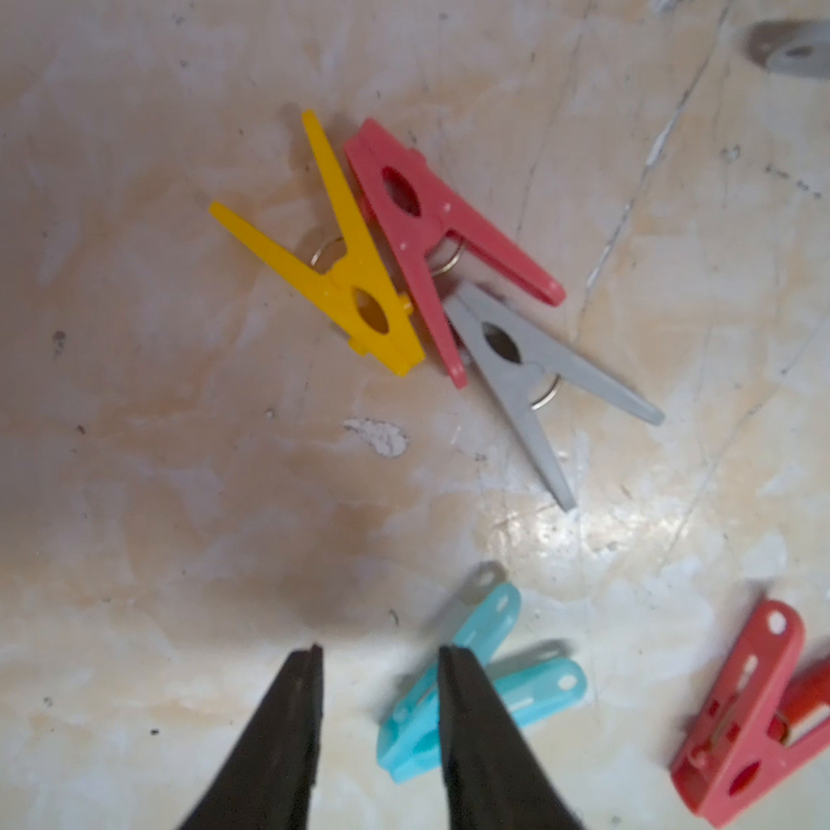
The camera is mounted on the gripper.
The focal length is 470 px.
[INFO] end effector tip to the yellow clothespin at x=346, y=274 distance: 7.8 centimeters
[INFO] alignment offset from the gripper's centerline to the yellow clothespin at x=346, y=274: Left: 0.6 centimeters, up: 6.7 centimeters
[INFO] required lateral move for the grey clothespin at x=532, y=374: Right
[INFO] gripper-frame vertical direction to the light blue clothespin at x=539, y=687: Down
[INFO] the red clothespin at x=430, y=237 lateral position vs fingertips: Right: 1.2 centimeters
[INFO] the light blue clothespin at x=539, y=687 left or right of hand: Right
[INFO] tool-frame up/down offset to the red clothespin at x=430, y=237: Up: 7.4 centimeters
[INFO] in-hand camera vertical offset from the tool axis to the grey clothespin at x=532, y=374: Up: 4.8 centimeters
